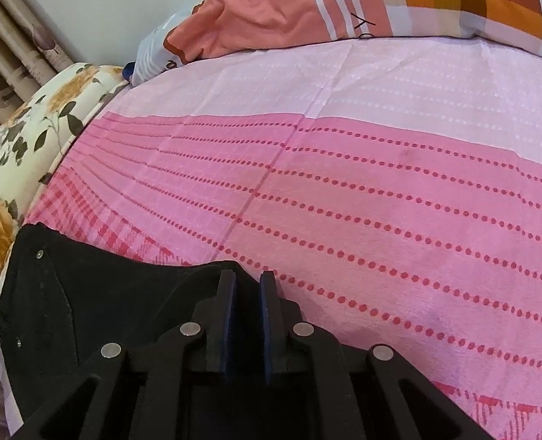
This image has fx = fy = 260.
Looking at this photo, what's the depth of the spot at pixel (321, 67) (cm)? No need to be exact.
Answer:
22
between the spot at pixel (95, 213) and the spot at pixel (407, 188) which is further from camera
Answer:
spot at pixel (95, 213)
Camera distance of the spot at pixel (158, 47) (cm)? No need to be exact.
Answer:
36
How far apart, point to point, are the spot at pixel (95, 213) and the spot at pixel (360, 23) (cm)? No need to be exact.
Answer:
36
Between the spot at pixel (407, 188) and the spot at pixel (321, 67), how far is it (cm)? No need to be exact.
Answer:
16
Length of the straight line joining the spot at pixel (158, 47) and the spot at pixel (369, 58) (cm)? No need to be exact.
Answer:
36
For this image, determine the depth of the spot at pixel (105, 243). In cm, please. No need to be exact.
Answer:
21
